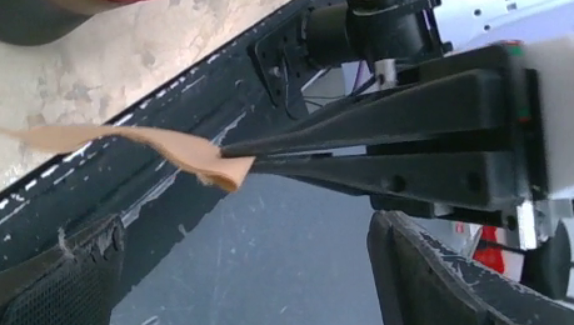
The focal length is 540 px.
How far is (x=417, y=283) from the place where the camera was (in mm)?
121

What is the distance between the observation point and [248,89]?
508 mm

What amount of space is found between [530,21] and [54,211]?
1.486 feet

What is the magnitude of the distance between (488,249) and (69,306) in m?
2.852

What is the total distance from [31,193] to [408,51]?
1.088ft

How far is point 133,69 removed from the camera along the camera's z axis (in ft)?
1.341

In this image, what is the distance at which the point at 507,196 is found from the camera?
0.191 m

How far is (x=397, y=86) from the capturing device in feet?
0.796

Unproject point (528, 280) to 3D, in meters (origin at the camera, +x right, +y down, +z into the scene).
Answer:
(0.926, 0.452, 2.083)

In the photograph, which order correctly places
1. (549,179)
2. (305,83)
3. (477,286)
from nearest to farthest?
(477,286) → (549,179) → (305,83)

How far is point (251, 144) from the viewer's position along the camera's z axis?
23.9cm

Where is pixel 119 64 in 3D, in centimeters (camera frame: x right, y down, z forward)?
(-12.6, -7.4, 39.9)

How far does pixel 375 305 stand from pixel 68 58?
500mm

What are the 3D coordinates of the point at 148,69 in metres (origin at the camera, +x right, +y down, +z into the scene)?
(-0.110, -0.074, 0.421)

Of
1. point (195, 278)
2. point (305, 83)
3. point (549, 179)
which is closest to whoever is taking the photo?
point (549, 179)

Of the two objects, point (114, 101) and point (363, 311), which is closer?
point (114, 101)

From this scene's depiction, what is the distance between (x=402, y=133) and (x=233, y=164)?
0.233ft

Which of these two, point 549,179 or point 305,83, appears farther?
point 305,83

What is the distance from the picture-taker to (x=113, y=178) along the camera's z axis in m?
0.392

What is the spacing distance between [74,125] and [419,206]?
24.1cm

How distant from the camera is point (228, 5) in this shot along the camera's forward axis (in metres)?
0.493

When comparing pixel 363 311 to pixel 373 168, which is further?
pixel 363 311

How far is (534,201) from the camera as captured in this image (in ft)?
0.661
